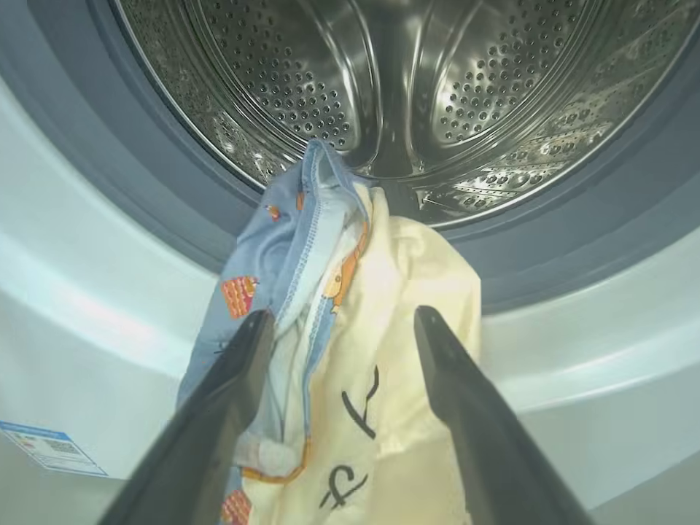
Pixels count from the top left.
range the drum @ (397, 88) to pixel (20, 405): 44.7cm
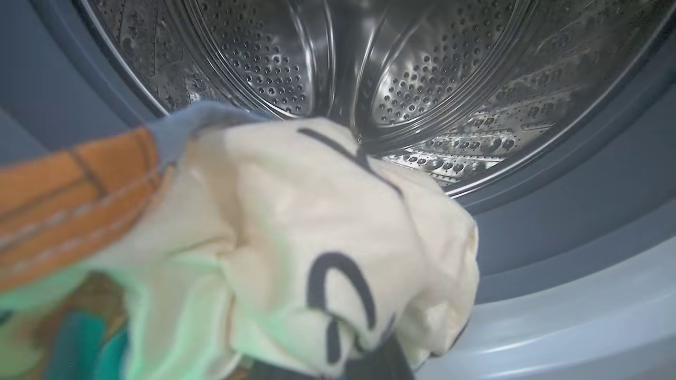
range pixel (500, 362) to the perforated steel drum @ (423, 78): 34.9cm
